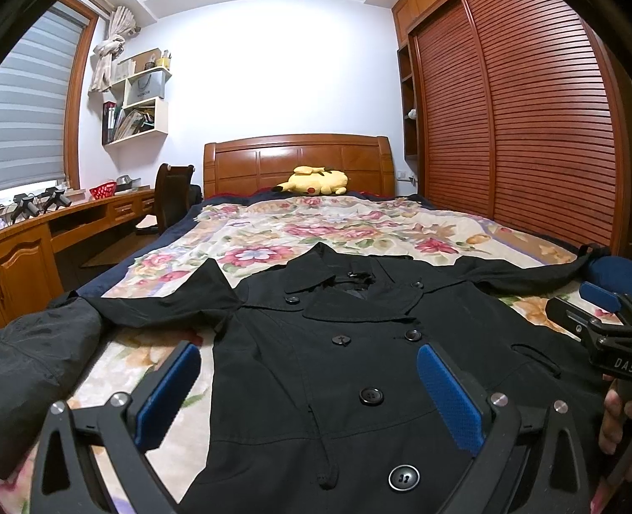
- Distance (the point at (x=496, y=353), the point at (x=530, y=264)) (centimetres): 47
- the point at (x=433, y=286) compared to the point at (x=530, y=264), nearer: point at (x=433, y=286)
- farther target (the point at (x=309, y=312), the point at (x=496, y=353)): point at (x=309, y=312)
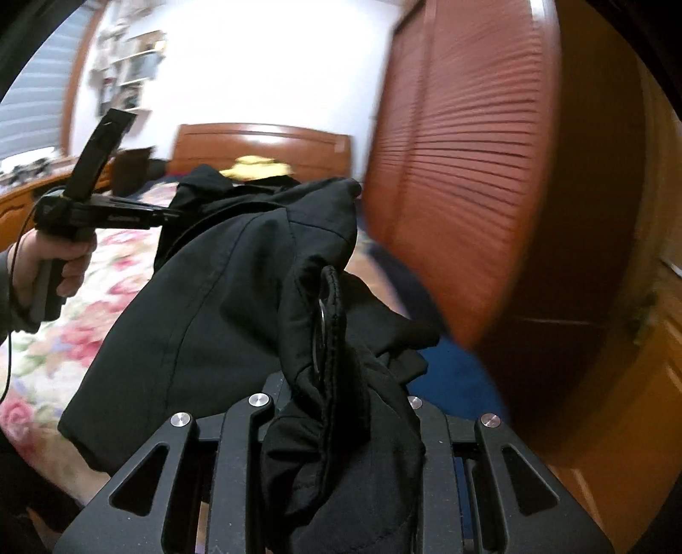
- Distance (the point at (x=413, y=179), the point at (x=411, y=150)) (centimetres): 16
- the point at (x=380, y=194) compared to the point at (x=413, y=179), nearer: point at (x=413, y=179)
- farther target (the point at (x=353, y=85), the point at (x=411, y=150)): point at (x=353, y=85)
